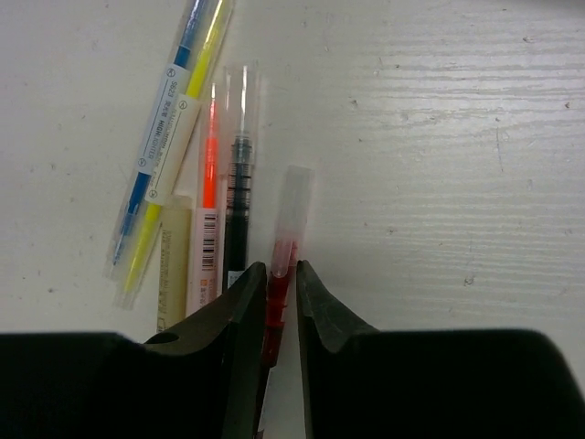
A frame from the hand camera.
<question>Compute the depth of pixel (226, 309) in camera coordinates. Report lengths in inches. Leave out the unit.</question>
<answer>3.7</answer>
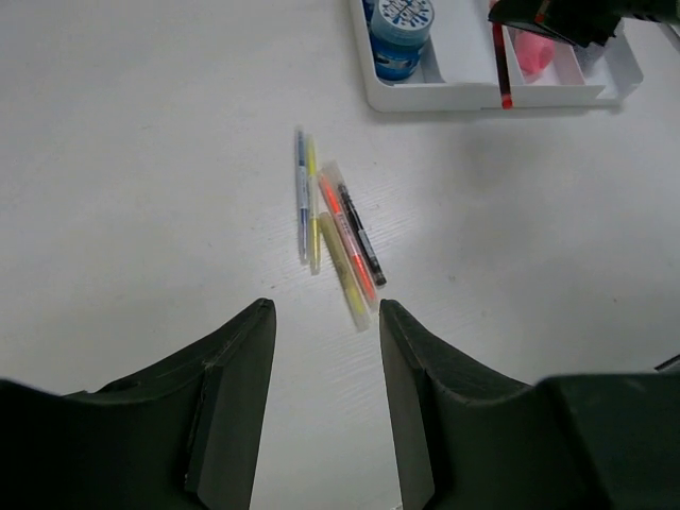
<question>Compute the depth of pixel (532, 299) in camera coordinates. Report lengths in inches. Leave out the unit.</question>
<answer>16.3</answer>
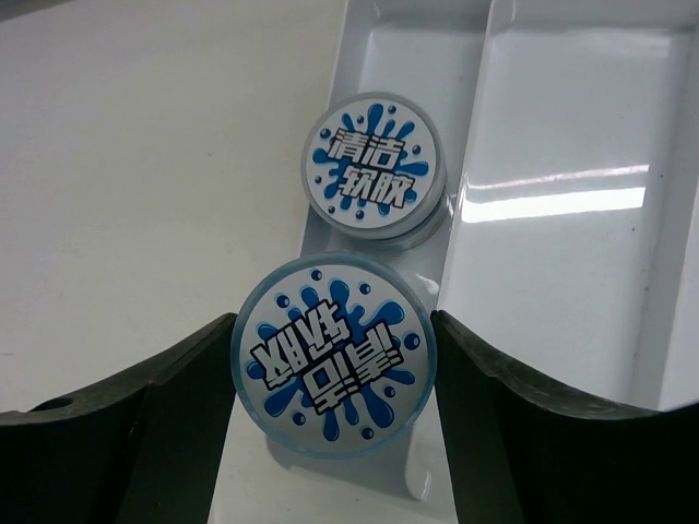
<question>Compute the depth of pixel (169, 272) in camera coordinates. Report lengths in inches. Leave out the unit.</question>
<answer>11.6</answer>
